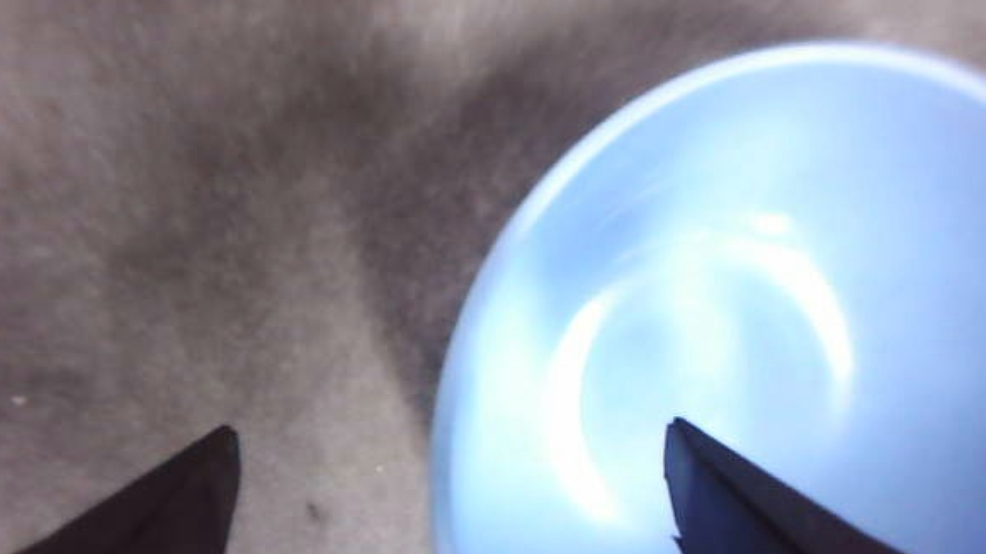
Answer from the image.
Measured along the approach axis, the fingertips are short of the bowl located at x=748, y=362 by 5 centimeters.
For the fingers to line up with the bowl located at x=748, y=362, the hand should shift 6 centimeters to the right.
